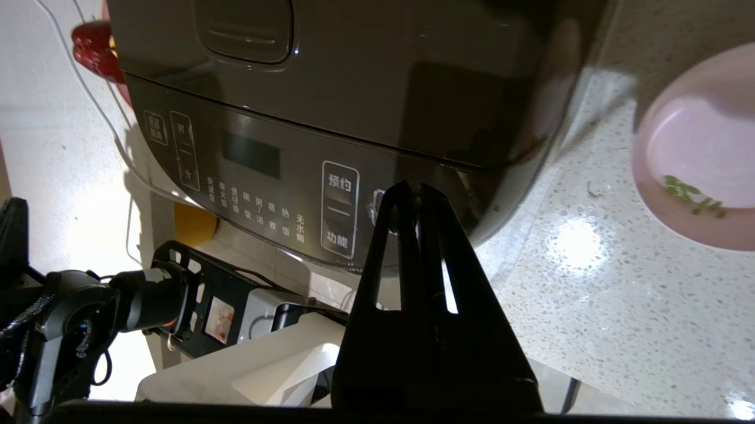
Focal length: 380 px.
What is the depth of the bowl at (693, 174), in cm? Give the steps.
Actual size ~ 11.2 cm
Opposite edges: (693, 66), (693, 240)
Size in pixels = 240 - 66 = 174 px
Depth = focal length * actual size / size in pixels = 380 * 11.2 / 174 = 24.5 cm
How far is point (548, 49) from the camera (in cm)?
10.9
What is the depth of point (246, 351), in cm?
34.4
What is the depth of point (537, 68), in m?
0.110
